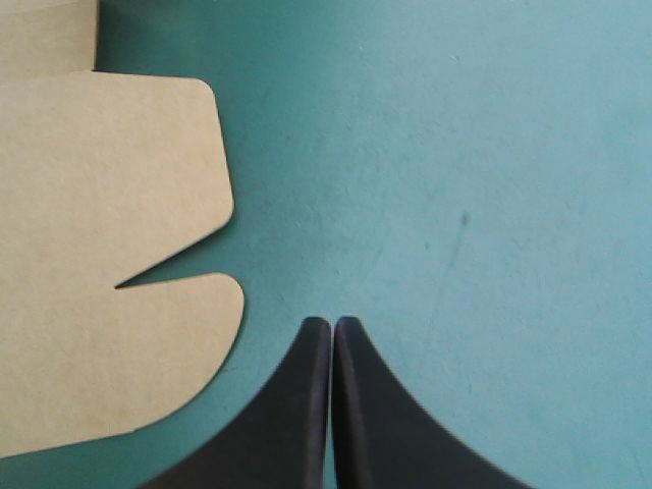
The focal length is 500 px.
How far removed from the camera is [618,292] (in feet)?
1.256

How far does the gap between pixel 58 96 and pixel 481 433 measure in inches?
17.16

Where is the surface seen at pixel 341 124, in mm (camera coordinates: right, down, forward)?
(15, -83, 434)

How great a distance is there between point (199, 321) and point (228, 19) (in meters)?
0.278

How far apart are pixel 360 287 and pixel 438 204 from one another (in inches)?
3.73

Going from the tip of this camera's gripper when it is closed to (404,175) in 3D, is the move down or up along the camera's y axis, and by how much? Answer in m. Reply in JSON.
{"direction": "up", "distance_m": 0.070}

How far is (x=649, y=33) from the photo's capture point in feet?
1.503

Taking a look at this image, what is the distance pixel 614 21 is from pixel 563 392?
0.334m

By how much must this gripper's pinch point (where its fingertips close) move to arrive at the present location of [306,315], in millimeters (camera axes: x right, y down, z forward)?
(-15, 39, 258)

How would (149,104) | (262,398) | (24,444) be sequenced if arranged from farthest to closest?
(149,104) → (24,444) → (262,398)

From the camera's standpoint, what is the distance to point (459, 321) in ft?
1.239

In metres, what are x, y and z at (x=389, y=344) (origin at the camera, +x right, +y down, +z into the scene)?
(0.048, 0.092, 0.373)

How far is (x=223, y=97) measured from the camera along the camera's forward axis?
443 mm

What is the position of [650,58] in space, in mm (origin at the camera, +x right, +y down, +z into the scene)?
(289, -144, 450)

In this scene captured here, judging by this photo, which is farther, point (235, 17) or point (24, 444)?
point (235, 17)

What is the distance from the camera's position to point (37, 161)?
42.2 centimetres

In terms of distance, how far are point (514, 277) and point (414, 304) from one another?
81 mm

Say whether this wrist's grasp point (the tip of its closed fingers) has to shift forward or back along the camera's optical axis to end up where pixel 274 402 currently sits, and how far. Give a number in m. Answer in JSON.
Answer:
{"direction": "back", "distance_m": 0.041}

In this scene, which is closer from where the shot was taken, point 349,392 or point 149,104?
point 349,392

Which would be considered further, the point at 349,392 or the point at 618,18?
the point at 618,18

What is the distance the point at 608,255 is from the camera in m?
0.392

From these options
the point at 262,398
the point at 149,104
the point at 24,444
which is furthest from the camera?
the point at 149,104

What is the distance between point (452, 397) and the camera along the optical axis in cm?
36.0

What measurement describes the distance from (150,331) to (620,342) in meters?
0.346

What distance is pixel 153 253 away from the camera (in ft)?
1.300

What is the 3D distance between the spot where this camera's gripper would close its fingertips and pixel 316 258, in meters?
0.273

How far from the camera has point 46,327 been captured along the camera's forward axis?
14.94 inches
